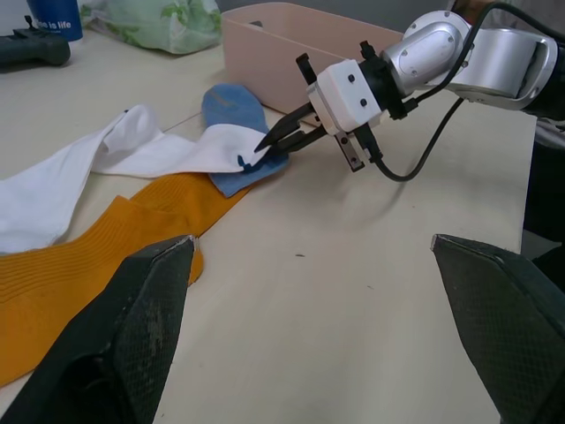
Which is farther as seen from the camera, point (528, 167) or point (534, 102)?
point (528, 167)

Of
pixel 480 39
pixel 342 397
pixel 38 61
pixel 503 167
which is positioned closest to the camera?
pixel 342 397

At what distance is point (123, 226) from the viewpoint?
0.267m

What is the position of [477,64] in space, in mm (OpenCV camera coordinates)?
(153, -116, 270)

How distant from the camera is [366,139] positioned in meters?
0.265

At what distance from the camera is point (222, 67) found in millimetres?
563

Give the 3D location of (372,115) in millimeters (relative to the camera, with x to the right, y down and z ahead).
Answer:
(68, -73, 263)

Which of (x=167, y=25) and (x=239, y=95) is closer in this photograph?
(x=239, y=95)

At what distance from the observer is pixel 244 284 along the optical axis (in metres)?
0.264

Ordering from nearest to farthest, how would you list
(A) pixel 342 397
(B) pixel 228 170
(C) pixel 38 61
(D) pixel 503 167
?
(A) pixel 342 397 → (B) pixel 228 170 → (D) pixel 503 167 → (C) pixel 38 61

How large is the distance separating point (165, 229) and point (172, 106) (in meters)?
0.239

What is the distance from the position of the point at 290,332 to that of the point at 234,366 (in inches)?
1.70

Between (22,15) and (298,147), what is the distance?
536 mm

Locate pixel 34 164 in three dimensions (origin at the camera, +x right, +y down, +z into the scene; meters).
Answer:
(-0.247, -0.047, 0.345)

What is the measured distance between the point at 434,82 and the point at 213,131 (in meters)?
0.218

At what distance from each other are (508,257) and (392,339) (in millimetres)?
185

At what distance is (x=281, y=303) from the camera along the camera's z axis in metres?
0.255

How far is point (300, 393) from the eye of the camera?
209mm

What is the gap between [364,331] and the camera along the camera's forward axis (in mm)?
243

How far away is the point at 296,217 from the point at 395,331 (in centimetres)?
13.0

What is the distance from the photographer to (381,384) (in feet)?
0.712

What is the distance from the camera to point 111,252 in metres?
0.258

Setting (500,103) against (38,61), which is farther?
(38,61)
